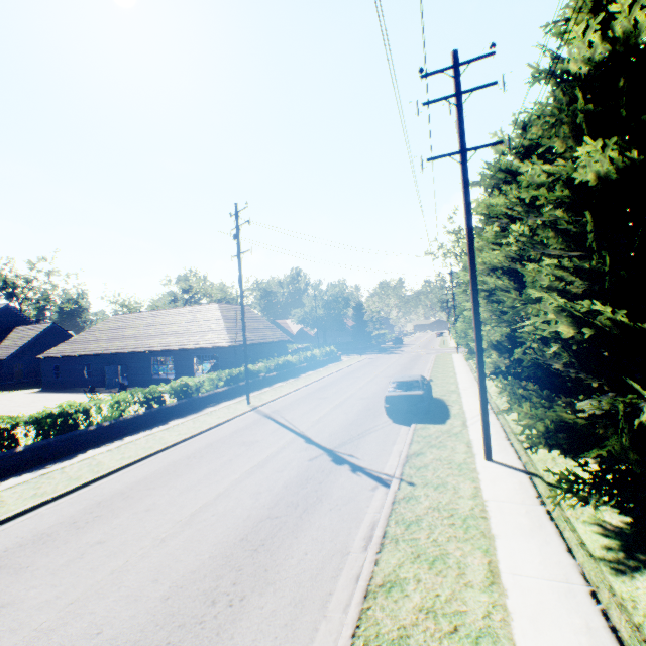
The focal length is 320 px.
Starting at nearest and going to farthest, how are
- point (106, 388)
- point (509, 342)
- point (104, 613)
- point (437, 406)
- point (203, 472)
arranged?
point (104, 613), point (203, 472), point (509, 342), point (437, 406), point (106, 388)

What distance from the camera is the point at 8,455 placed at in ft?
35.1

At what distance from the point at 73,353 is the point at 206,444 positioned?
30.2m

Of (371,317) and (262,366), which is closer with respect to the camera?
(262,366)

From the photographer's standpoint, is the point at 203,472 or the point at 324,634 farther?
the point at 203,472

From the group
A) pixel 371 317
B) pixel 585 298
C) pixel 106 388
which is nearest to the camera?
pixel 585 298

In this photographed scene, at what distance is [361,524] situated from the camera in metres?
6.80

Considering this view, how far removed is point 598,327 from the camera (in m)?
5.59

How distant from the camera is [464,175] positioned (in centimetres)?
937

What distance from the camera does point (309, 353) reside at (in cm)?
3650

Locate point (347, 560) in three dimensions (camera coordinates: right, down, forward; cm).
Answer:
(44, 423, 575)

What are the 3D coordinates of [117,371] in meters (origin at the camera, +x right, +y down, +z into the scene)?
(-20.00, 4.77, 31.45)

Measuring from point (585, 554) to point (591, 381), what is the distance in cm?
313

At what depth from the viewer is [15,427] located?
37.7 ft

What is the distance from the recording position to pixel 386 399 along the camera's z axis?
14.2 metres

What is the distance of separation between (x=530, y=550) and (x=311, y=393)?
1688 centimetres

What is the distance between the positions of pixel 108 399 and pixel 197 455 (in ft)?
23.2

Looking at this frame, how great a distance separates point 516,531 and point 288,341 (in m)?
31.8

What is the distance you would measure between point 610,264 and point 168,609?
9483 mm

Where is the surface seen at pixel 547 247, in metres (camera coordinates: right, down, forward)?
(4.77, -1.60, 6.87)

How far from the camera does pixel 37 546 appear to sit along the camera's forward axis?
6.79 meters

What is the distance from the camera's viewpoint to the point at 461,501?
7.20 metres

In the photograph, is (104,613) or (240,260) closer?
(104,613)
